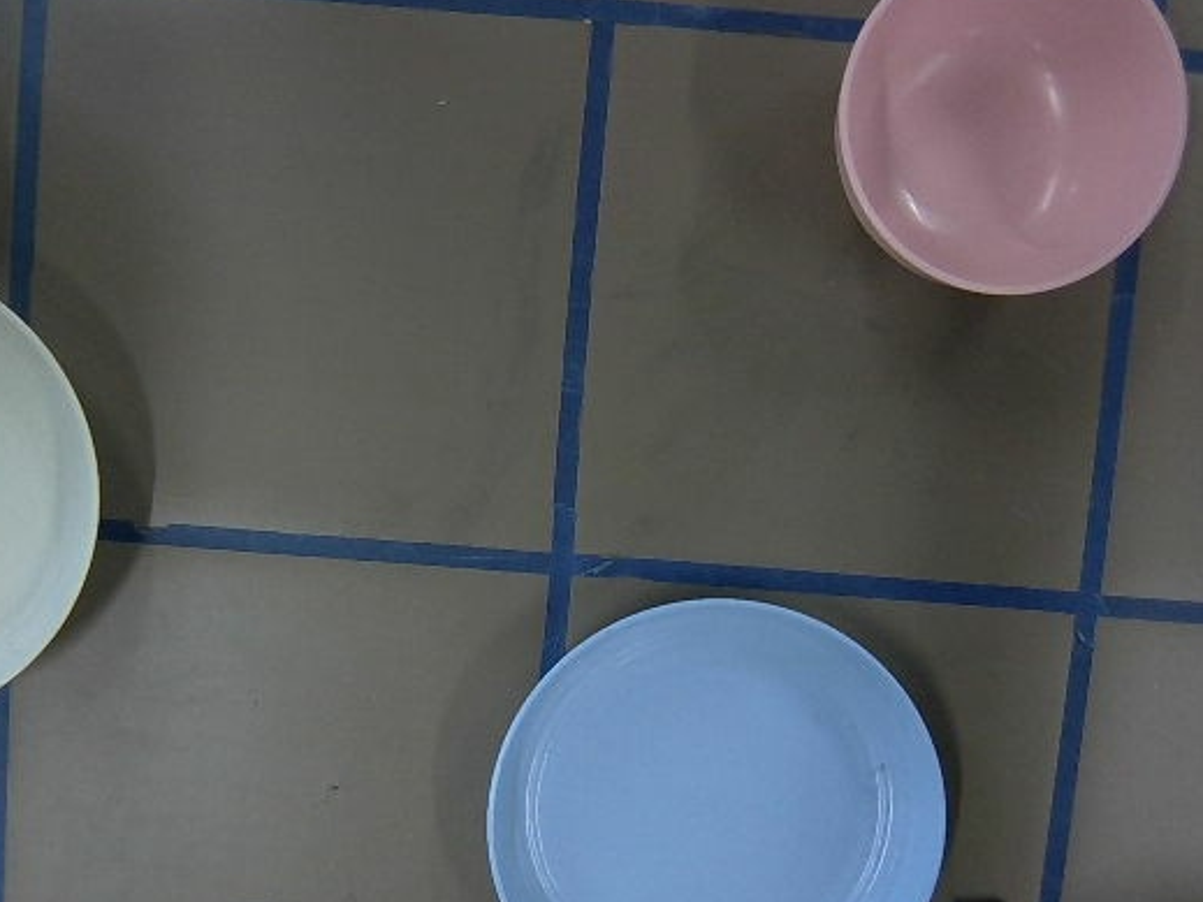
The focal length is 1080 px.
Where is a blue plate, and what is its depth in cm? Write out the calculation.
Position in the image: (717, 805)
Edges: (490, 823), (944, 823)
Apparent span = 944 - 490 = 454 px
Actual span ≈ 20.2 cm
Distance = focal length · actual span / apparent span = 1080 · 20.2 / 454 = 48.1 cm
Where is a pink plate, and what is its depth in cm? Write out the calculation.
Position in the image: (1011, 112)
Edges: (837, 139), (1183, 139)
Apparent span = 1183 - 837 = 346 px
Actual span ≈ 13.6 cm
Distance = focal length · actual span / apparent span = 1080 · 13.6 / 346 = 42.5 cm
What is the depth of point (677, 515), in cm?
48.7
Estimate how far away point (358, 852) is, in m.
0.499
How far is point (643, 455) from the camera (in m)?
0.485
